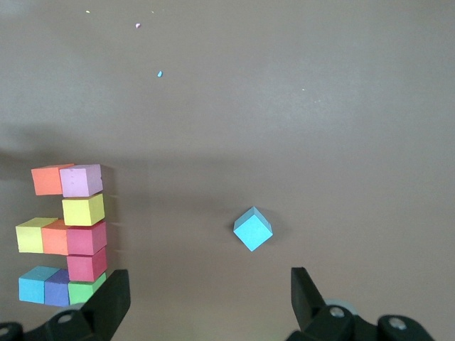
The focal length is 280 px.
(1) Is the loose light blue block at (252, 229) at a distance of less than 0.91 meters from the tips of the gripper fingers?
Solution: Yes
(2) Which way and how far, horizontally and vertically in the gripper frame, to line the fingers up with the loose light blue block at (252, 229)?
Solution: 0.062 meters right and 0.106 meters down
